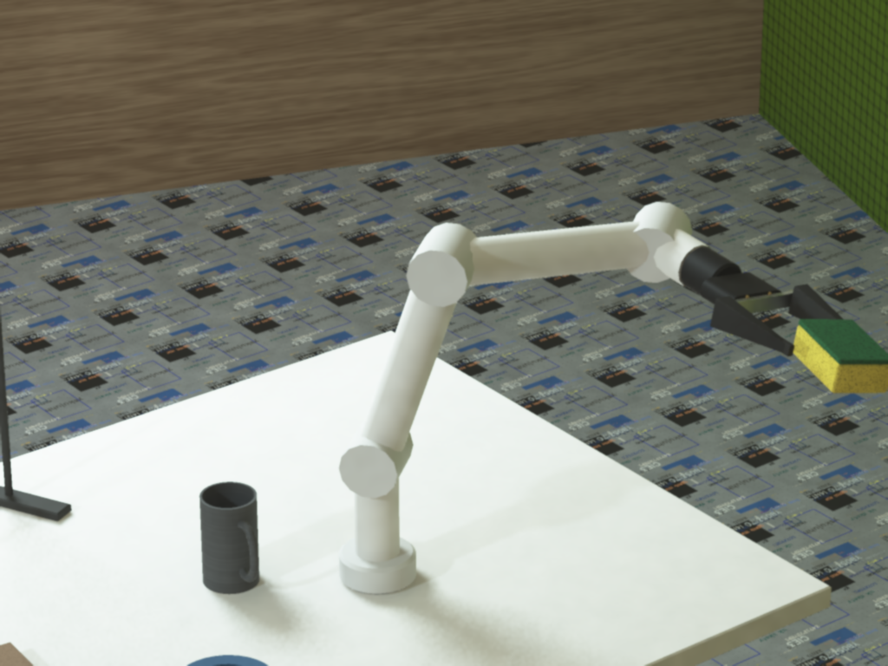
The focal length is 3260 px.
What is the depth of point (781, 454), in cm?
604.8
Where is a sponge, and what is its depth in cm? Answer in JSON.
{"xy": [842, 355], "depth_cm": 345.9}
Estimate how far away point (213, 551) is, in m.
3.746
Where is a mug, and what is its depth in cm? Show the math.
Location: (229, 537)
Endpoints: (227, 481), (231, 593)
Span in the image = √((231 - 227)² + (593 - 481)²) = 112 px
True span ≈ 12.9 cm
Distance from the camera = focal length · true span / span in the image = 3260 · 12.9 / 112 = 375.5 cm
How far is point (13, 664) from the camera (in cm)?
358.9
